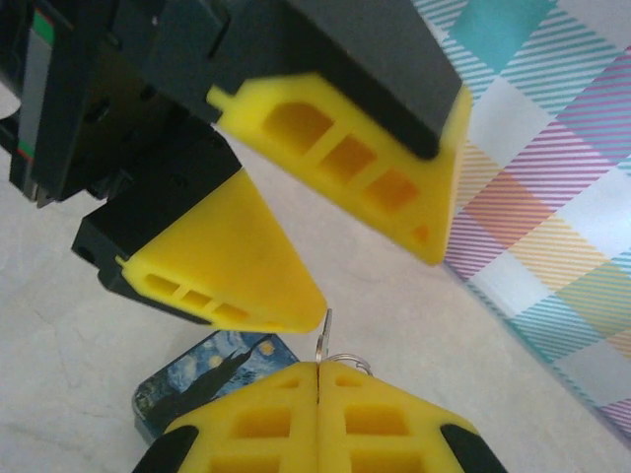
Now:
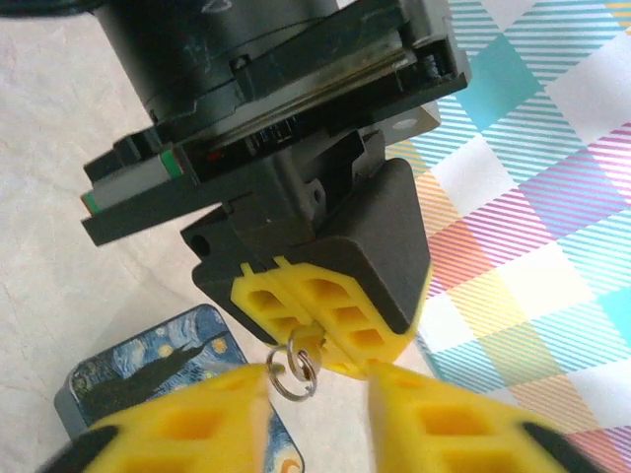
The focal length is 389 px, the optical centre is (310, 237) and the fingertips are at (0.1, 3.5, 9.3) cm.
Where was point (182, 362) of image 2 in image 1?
[233, 369]
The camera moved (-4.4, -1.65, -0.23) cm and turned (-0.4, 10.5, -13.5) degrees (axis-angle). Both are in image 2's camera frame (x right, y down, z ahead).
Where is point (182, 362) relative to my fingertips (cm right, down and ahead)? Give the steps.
Match in image 1: (233, 369)
Lens distortion: small
With the camera's turn undone = (233, 369) rotated by (0.4, -10.5, 13.5) degrees = (125, 343)
Parallax in x = 125 - 182 = -57 px
Pixels from centre = 125 - 310 = -185 px
Depth = (focal length * move right - pixels from centre * move ahead) / parallax = (389 * (-4.4) - (-185) * (-0.23)) / (-57) = (-1711.6 - 42.55) / (-57) = -1754.15 / (-57) = 30.8 cm
Right of the camera = (x - centre x) * depth / focal length = (182 - 310) * 30.8 / 389 = -10.1 cm
Down from the camera = (y - centre y) * depth / focal length = (362 - 237) * 30.8 / 389 = 9.9 cm
From the fingertips = (right, down, depth) - fingertips = (-10.1, 9.9, 30.8) - (0.1, 3.5, 9.3) = (-10.2, 6.4, 21.5) cm
Between the fingers? no
